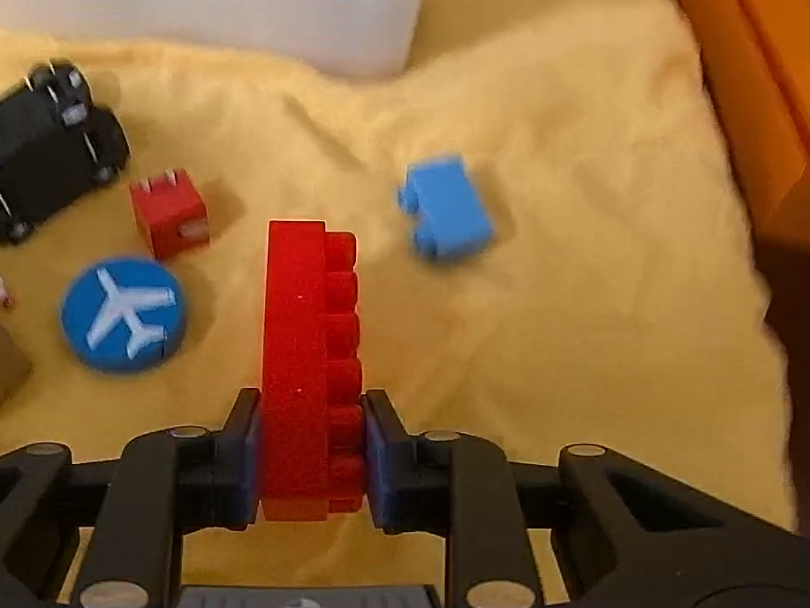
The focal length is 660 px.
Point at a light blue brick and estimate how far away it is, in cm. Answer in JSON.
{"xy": [449, 206], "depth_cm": 21.0}
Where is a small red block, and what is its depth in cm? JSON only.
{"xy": [170, 210], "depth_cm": 20.7}
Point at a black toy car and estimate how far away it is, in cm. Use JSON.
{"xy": [38, 162], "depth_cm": 22.0}
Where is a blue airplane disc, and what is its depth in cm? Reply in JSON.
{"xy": [124, 315], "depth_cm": 19.5}
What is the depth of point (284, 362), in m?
0.131
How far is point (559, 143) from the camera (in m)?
0.243
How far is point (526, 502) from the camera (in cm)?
8.6
